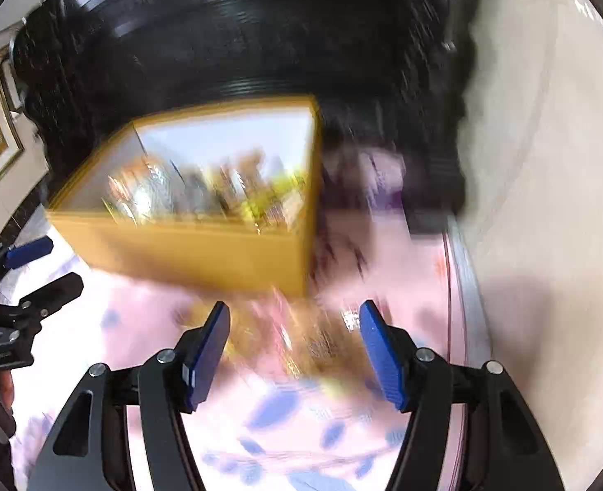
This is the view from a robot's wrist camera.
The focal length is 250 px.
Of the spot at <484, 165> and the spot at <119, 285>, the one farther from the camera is the spot at <119, 285>.
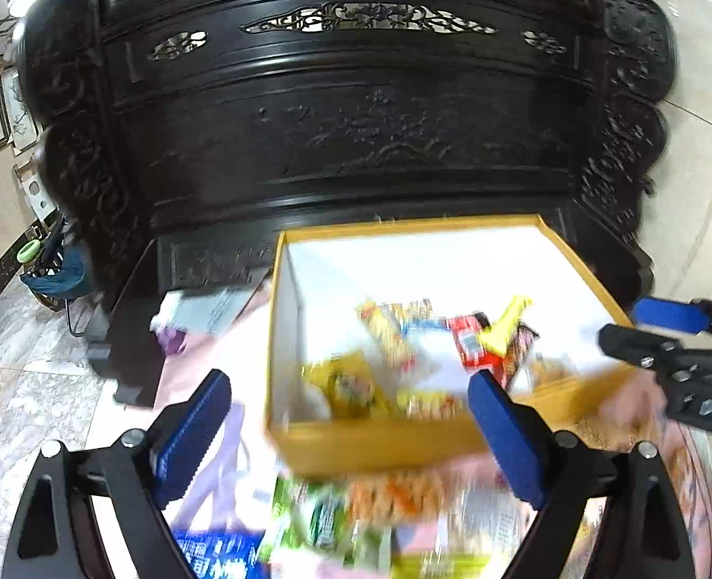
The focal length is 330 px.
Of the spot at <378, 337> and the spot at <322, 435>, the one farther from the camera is the spot at <378, 337>.
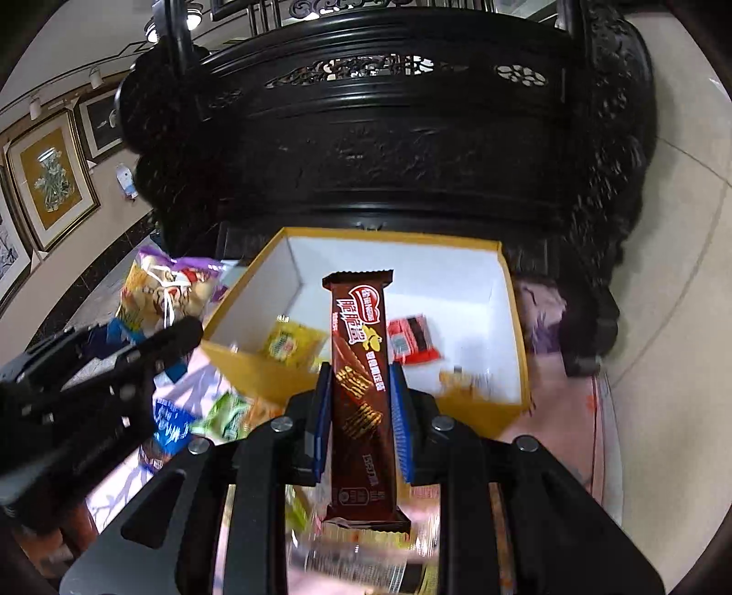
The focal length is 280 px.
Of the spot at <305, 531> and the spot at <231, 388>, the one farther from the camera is the spot at <231, 388>.
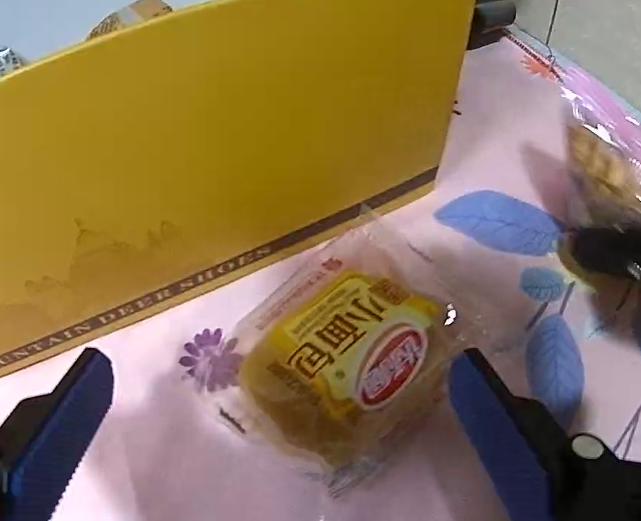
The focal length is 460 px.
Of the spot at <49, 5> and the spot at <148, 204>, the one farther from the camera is the spot at <49, 5>.
